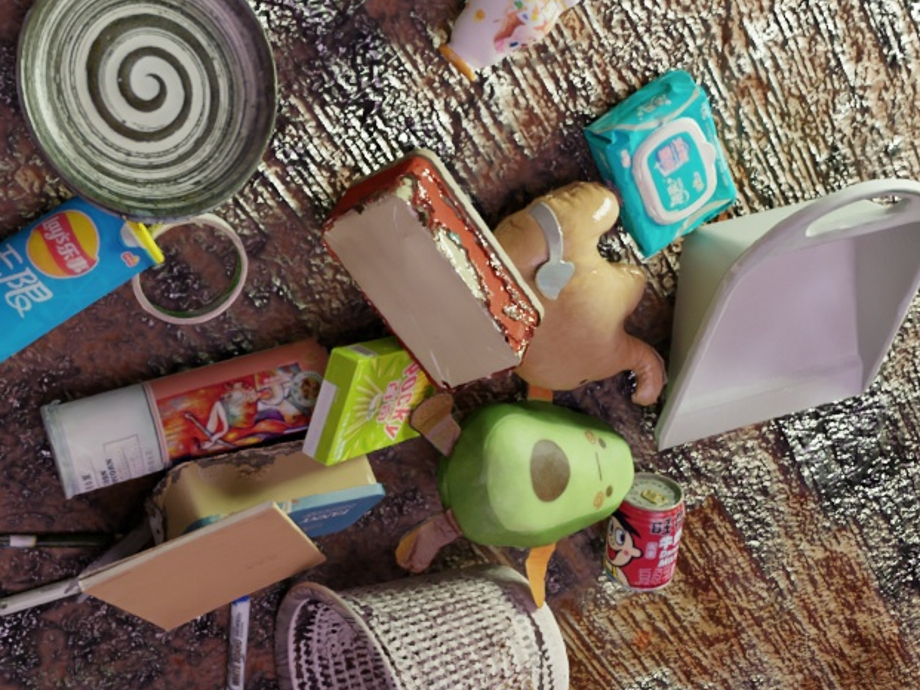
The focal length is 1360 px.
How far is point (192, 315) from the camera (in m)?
0.983
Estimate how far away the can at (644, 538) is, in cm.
125.8
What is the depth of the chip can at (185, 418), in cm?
102.0
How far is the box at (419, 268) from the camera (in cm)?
99.1
